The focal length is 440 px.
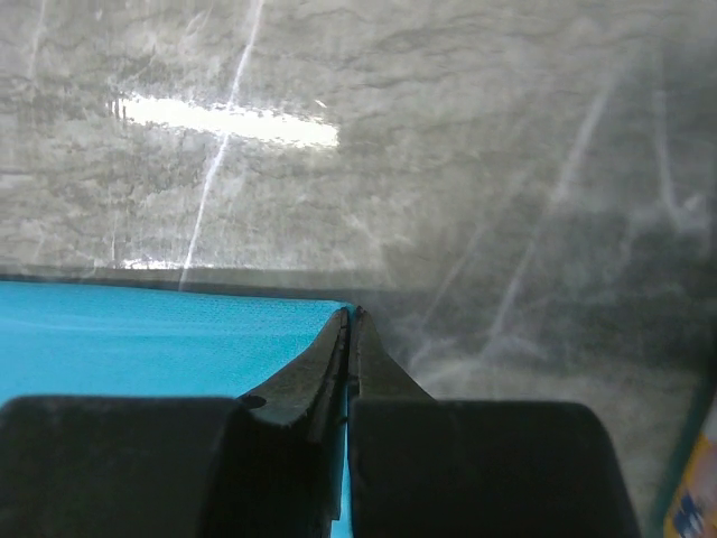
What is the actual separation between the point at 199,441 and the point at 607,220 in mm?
145

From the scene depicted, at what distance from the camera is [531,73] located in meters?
0.134

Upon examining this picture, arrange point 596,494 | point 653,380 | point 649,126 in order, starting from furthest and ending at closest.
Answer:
point 653,380 > point 649,126 > point 596,494

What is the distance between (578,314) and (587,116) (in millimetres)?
66

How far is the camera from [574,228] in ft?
0.474

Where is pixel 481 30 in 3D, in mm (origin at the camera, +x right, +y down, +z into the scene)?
(35, -72, 133)

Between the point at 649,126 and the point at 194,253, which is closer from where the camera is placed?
the point at 649,126

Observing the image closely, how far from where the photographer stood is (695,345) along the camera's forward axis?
0.489 feet

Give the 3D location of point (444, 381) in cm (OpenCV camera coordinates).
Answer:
(2.9, 4.4, 16.8)

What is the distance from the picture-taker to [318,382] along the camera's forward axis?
0.282 feet

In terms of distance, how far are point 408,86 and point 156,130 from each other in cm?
9.2

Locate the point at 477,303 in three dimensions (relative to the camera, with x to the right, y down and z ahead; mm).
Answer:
(39, 13, 157)

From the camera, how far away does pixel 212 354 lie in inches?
7.04

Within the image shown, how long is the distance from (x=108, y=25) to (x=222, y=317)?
0.111 metres

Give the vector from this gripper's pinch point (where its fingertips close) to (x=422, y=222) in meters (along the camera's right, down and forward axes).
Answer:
(0.024, -0.034, 0.003)

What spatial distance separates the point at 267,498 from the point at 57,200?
17.8 cm

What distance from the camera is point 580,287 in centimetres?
15.0

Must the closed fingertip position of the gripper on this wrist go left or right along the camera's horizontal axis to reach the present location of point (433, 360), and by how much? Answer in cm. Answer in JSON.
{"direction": "right", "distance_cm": 3.0}

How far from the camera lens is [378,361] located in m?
0.098

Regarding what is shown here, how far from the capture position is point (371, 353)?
103 millimetres

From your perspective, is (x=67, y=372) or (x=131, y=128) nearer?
(x=131, y=128)

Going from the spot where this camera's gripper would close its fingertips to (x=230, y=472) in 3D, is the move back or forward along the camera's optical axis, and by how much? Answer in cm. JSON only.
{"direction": "back", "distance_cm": 11.5}

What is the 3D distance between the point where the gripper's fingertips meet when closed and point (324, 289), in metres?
0.022

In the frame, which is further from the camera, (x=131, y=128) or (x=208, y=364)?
(x=208, y=364)

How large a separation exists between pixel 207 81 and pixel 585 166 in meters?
0.129

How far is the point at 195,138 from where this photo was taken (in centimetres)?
15.7

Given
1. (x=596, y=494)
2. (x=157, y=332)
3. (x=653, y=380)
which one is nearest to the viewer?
(x=596, y=494)
